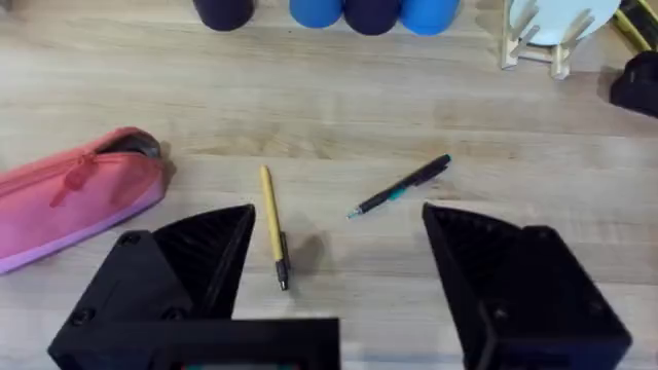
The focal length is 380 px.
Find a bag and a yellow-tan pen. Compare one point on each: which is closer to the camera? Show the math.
Bag: pixel (72, 195), depth ~ 36.1 cm
Yellow-tan pen: pixel (272, 220), depth ~ 43.1 cm
Comparison: 36.1 < 43.1
Answer: bag
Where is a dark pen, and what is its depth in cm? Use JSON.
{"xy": [398, 187], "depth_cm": 44.5}
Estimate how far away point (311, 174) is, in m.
0.45
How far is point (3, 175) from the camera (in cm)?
35.6
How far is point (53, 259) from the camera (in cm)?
42.0
